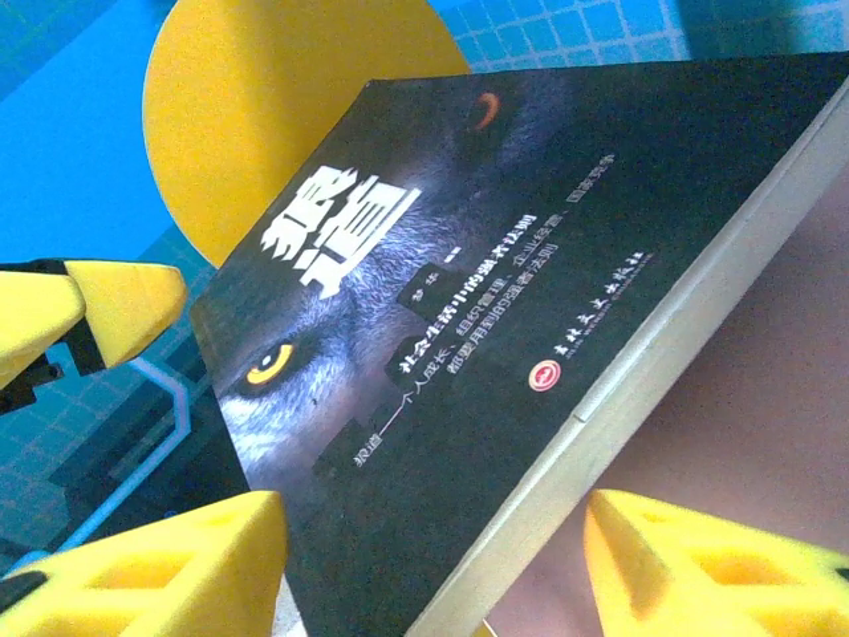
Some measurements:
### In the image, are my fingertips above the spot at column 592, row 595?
yes

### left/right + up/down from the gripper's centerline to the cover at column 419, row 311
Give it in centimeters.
left 0.3 centimeters / up 1.9 centimeters

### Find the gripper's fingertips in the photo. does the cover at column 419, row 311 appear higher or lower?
higher

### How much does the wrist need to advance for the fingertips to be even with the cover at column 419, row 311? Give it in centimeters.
4.6 centimeters

